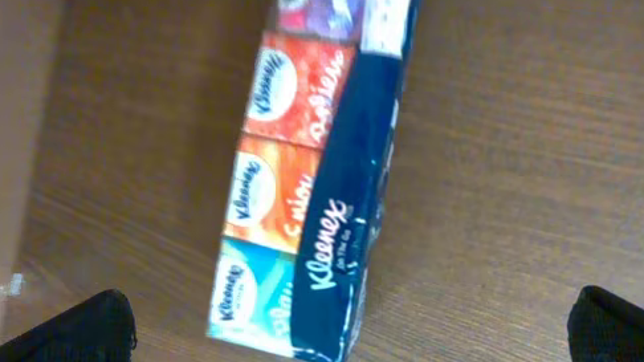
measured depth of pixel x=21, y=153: 0.326 m
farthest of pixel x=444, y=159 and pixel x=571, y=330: pixel x=444, y=159
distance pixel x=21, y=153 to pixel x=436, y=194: 0.294 m
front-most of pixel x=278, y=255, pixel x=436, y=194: pixel x=278, y=255
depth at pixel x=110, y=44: 0.315 m
